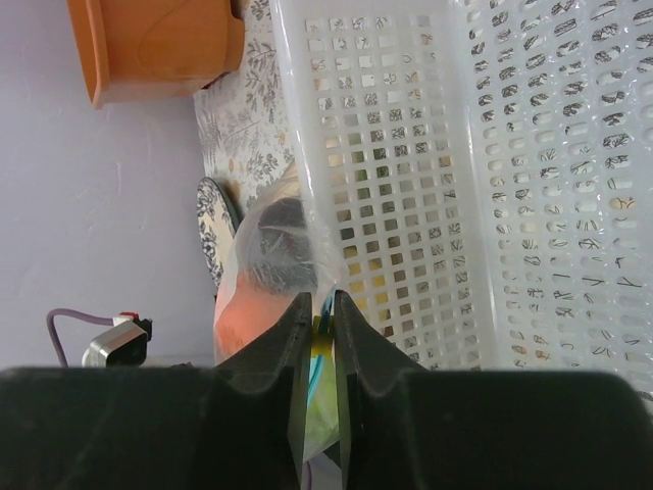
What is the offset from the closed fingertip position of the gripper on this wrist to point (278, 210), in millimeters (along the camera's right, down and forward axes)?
(-29, -43, 99)

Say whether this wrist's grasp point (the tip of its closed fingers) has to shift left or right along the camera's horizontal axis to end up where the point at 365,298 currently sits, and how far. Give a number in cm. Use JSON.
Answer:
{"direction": "right", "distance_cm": 2.4}

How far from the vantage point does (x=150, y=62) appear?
44.5cm

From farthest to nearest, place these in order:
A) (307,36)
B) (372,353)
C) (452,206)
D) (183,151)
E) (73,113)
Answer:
(183,151) → (73,113) → (452,206) → (307,36) → (372,353)

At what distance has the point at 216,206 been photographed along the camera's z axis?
705 millimetres

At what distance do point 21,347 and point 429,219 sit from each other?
74.0cm

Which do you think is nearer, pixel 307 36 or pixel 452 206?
pixel 307 36

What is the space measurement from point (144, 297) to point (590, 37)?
30.41 inches

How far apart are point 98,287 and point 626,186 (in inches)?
30.47

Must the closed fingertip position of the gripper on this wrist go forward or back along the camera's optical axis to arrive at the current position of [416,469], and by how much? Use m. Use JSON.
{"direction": "back", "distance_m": 0.116}

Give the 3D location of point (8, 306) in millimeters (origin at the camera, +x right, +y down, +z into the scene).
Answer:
(-522, 94, 649)

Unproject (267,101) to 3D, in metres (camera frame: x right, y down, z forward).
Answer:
(-0.070, -0.175, 0.475)

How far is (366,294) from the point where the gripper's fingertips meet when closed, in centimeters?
8.9

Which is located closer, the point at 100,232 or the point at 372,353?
the point at 372,353

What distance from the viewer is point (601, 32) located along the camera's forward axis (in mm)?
177

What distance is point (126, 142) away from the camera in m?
0.705

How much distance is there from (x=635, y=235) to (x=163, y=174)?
733 mm

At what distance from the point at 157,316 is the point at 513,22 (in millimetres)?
761

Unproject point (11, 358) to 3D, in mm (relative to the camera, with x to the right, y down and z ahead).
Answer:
(-527, 183, 662)

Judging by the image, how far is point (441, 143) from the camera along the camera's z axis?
0.801ft

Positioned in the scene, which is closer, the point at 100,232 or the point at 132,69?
the point at 132,69

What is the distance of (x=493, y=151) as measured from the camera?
23.7cm

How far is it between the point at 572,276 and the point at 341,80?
164 mm

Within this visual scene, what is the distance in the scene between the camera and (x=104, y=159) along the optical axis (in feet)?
2.266

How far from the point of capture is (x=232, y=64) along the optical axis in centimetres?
51.2

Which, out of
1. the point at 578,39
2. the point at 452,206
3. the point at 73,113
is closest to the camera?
the point at 578,39

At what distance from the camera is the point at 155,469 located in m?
0.029
